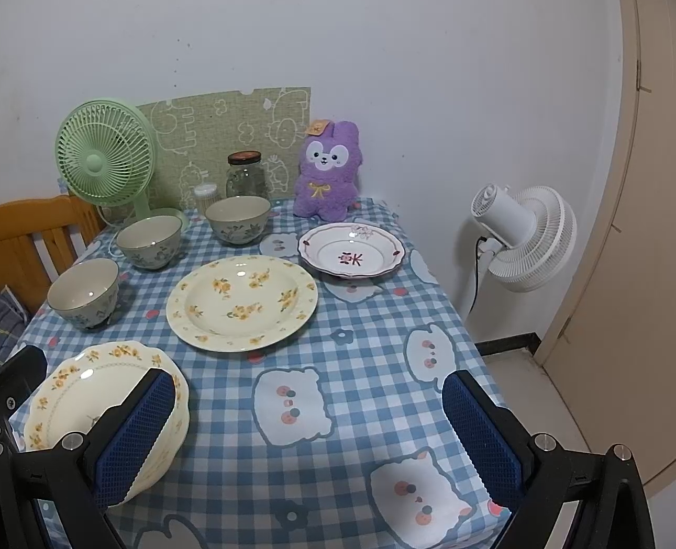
Given pixel 420,395 and pixel 400,332, return the one closer to the camera.
Answer:
pixel 420,395
what is distance of pixel 324,34 to the camera
(Unit: millimeters)
Answer:
562mm
Guess how far pixel 32,305 is from the lens. (Unit: millimeters)
Answer:
740mm
If I'm looking through this camera, how far away is pixel 105,59? (Unit: millimeters)
Answer:
469mm
How far away from the viewer does pixel 256,201 sit? (Unit: millimeters)
Answer:
614mm
How far is pixel 287,100 from me, looking through this camera? (Unit: millimeters)
Answer:
638mm
